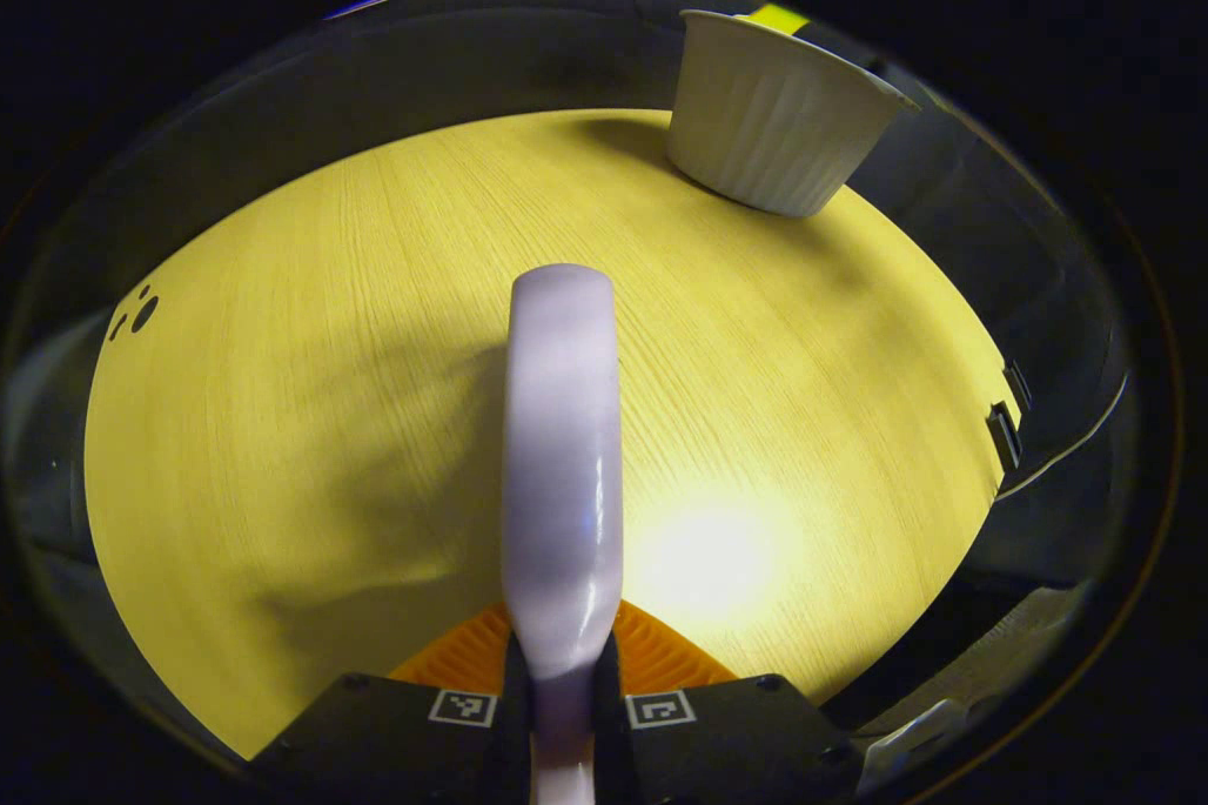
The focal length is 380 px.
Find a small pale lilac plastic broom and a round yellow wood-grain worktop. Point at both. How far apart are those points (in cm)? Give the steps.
Small pale lilac plastic broom: at (562, 471), depth ≈ 10.7 cm
Round yellow wood-grain worktop: at (300, 388), depth ≈ 17.2 cm
Gap across the image ≈ 14.9 cm
Depth gap = 17.2 - 10.7 = 6.5 cm
Straight-line distance = sqrt(gap across the image^2 + depth gap^2) = sqrt(14.9^2 + 6.5^2) = 16.3 cm
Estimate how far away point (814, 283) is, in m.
0.228
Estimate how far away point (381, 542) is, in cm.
15.4
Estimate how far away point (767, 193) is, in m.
0.231
